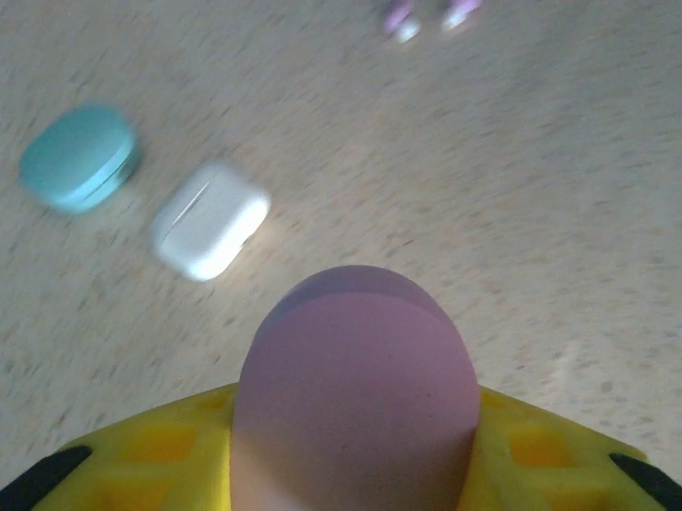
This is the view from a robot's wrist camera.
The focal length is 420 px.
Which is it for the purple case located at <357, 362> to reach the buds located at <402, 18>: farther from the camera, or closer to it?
Farther
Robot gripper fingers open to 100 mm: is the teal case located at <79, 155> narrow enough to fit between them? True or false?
True
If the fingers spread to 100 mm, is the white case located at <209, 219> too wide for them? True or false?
False
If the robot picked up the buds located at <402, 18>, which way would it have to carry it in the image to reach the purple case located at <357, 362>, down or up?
Down
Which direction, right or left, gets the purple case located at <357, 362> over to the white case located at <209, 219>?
Left
